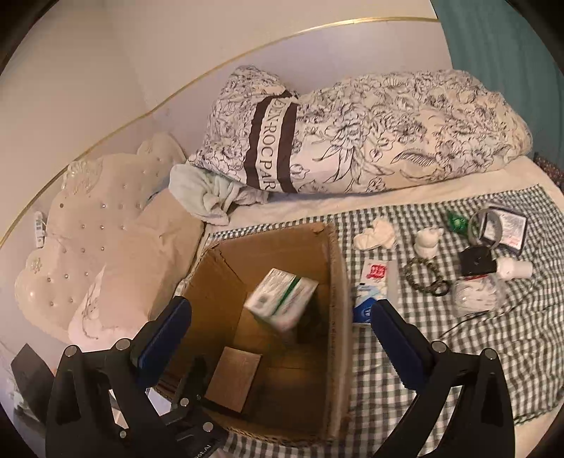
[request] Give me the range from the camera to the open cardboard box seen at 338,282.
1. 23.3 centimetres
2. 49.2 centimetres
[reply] 1
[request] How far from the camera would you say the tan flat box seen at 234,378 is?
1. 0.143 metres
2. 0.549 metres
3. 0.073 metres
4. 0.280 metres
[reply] 4
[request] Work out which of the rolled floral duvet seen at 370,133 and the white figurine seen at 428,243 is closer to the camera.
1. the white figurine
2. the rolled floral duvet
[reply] 1
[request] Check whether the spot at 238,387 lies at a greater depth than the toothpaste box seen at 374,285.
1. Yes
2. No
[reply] 2
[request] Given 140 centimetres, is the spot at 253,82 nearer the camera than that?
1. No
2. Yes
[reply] 2
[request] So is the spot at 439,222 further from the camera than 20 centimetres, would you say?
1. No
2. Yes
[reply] 2
